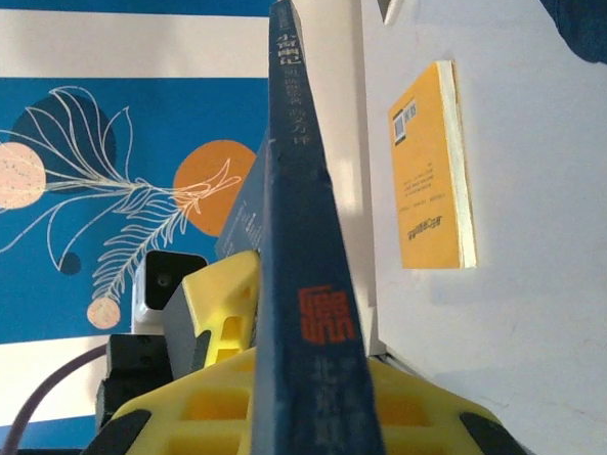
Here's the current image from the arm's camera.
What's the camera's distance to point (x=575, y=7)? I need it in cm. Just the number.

18.5

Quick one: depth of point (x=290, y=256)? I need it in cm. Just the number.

6.4

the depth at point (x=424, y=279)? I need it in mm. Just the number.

487

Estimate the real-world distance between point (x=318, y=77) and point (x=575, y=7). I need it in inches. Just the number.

21.8

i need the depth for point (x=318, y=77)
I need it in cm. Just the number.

70.3

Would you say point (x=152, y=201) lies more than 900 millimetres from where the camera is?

no

